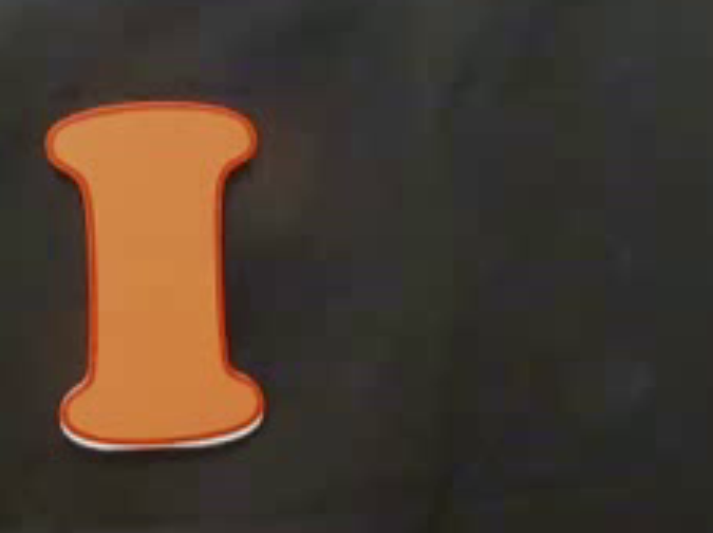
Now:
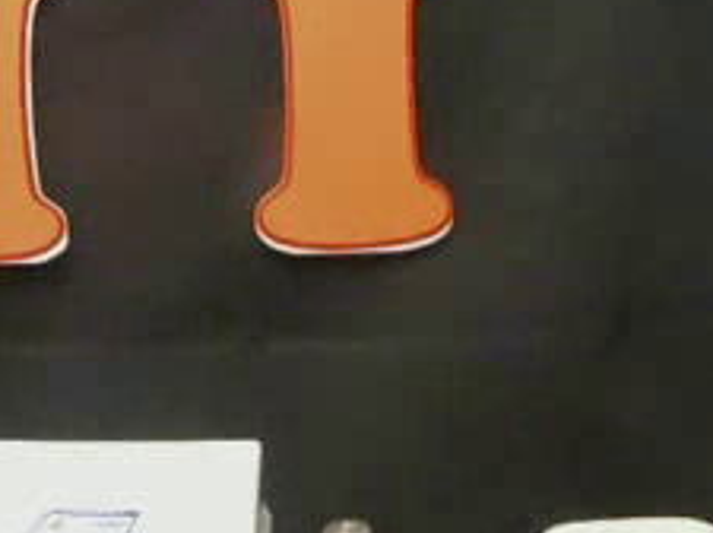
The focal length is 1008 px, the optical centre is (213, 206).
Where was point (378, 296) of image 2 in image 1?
[187, 486]
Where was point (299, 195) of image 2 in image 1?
[103, 390]
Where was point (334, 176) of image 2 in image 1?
[139, 371]
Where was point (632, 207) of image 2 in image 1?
[450, 392]
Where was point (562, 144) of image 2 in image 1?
[376, 330]
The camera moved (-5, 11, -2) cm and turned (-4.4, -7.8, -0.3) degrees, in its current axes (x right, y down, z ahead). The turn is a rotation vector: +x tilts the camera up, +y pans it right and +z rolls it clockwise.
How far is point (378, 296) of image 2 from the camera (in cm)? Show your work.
Same point in image 1: (187, 486)
Lens distortion: too large to triangulate
Depth: about 80.4 cm
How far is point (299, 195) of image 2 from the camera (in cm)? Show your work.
Same point in image 1: (103, 390)
Lens distortion: too large to triangulate
Depth: about 80.4 cm
